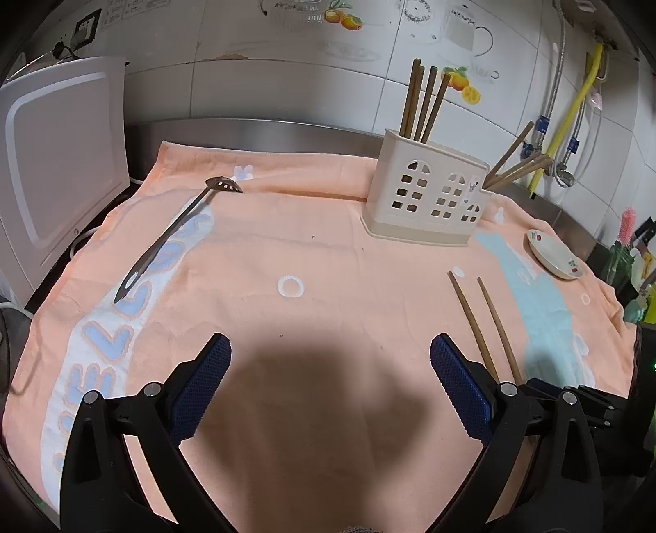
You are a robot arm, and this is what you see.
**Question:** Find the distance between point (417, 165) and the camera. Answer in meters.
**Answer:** About 0.281 m.

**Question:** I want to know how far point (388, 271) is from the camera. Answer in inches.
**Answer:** About 11.5 in.

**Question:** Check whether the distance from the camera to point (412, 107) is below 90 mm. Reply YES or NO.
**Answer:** NO.

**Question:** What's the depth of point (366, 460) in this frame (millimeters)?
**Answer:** About 130 mm.

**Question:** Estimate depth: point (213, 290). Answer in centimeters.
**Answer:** About 21.4 cm.

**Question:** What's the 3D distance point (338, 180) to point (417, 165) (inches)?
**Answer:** About 5.9 in.

